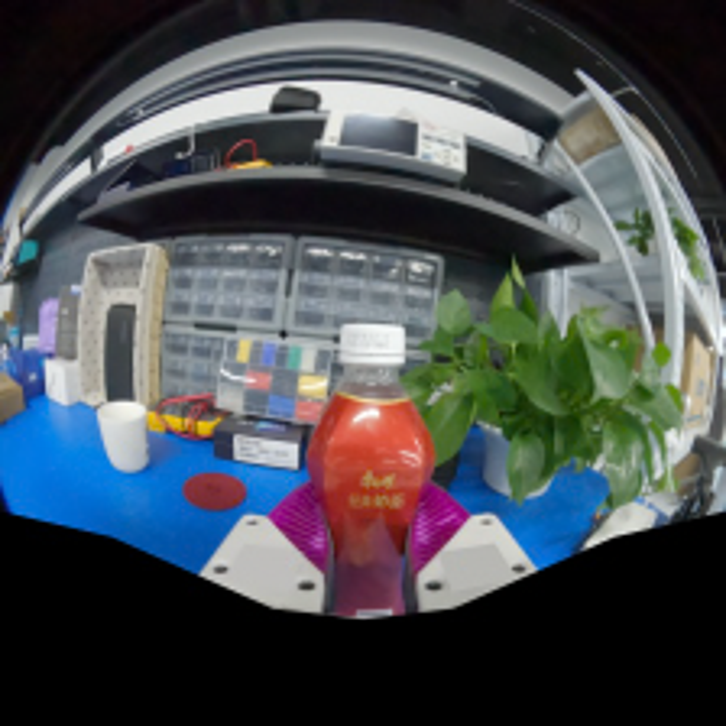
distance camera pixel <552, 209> about 584 mm
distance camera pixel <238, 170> about 330 mm
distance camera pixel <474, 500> about 362 mm
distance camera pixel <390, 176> about 348 mm
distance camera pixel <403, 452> about 92 mm
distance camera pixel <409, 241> about 604 mm
